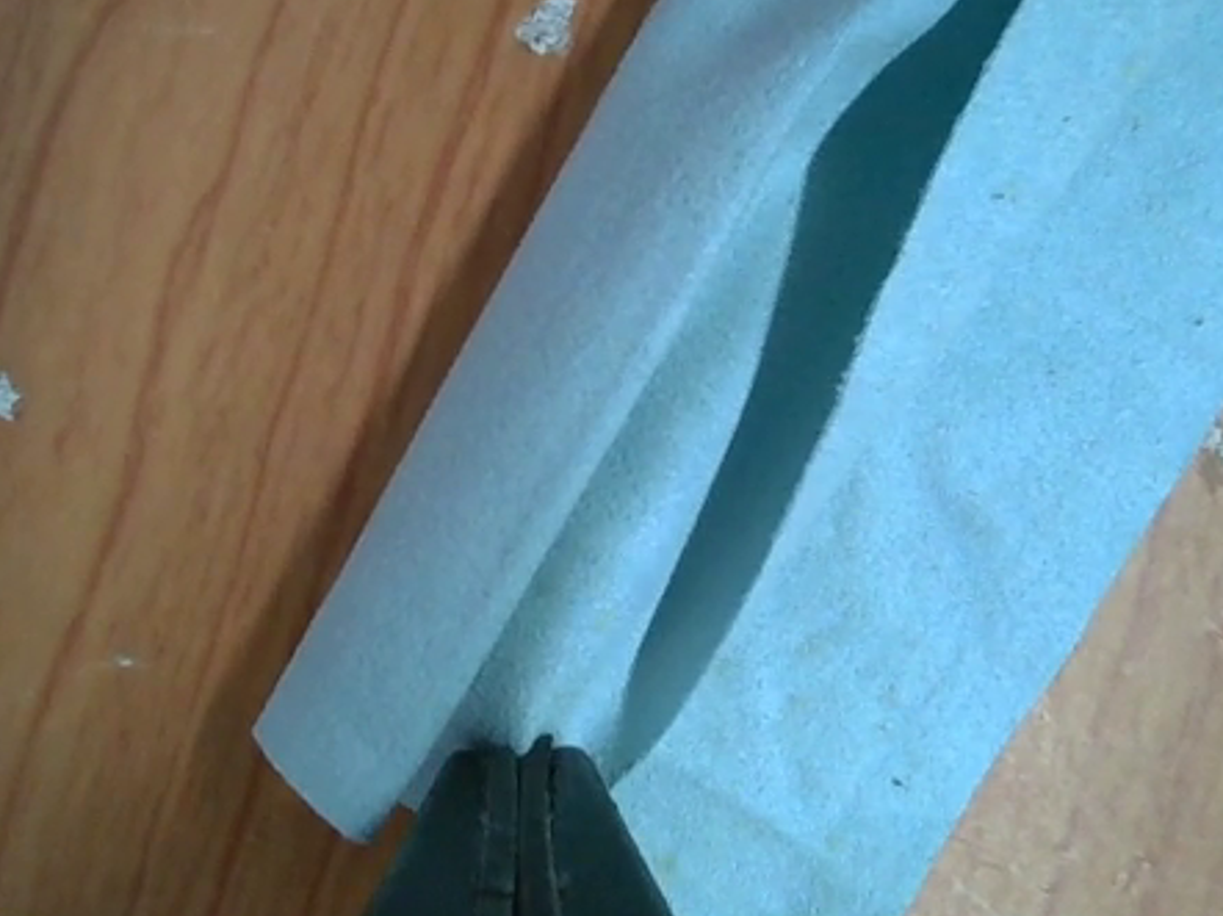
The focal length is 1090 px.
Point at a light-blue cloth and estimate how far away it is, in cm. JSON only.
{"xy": [994, 117], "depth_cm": 9.1}
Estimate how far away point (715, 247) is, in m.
0.09
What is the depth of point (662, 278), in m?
0.09
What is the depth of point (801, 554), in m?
0.10
